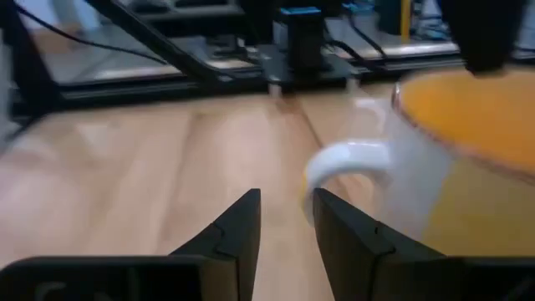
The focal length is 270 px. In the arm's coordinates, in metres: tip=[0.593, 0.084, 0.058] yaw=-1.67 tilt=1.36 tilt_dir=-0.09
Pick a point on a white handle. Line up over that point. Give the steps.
White handle: at (343, 167)
Going straight down, the gripper lands at: (291, 292)
Gap right in the image ≈ 0.021 m
Gap up in the image ≈ 0.004 m
Image right, in the arm's axes = (cos(yaw), sin(yaw)) = (cos(-1.67), sin(-1.67)) = (-0.099, -0.995)
Image up, in the arm's axes = (-sin(yaw), cos(yaw)) = (0.995, -0.099)
Move = gap right × image right + gap up × image up = 0.021 × (-0.099, -0.995) + 0.004 × (0.995, -0.099) = (0.002, -0.021) m
New position = tip + move = (0.593, 0.084) + (0.002, -0.021) = (0.595, 0.063) m
Length of the move = √(0.002² + (-0.021)²) = 0.021 m
Lined up before the move (within 0.02 m)? 0.021 ≥ 0.02, so no
